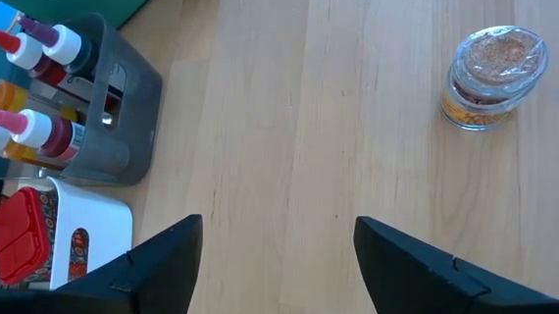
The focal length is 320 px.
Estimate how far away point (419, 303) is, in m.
0.072
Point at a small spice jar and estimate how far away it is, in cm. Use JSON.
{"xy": [498, 64], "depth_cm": 15.7}
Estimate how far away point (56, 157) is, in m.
0.259
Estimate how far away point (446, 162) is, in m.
0.206
